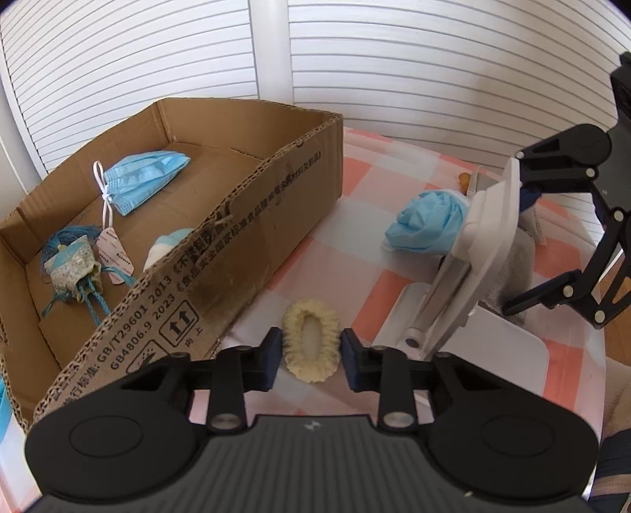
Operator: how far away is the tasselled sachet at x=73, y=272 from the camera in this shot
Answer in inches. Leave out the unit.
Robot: 5.9
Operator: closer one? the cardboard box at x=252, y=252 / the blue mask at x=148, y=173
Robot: cardboard box
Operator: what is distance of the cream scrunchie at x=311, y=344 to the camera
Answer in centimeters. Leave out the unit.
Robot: 14.7
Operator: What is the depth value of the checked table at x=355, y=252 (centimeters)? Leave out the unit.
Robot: 21.2
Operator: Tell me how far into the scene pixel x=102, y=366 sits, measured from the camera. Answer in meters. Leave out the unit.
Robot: 0.089
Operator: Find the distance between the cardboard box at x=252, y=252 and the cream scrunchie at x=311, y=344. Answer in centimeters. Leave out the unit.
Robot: 5.9
